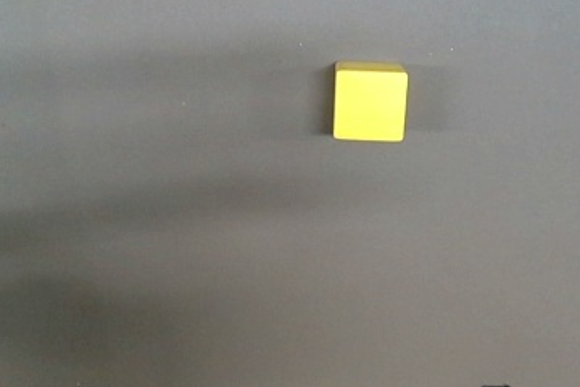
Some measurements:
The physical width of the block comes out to 5.2 cm.
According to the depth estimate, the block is 44.7 cm from the camera.
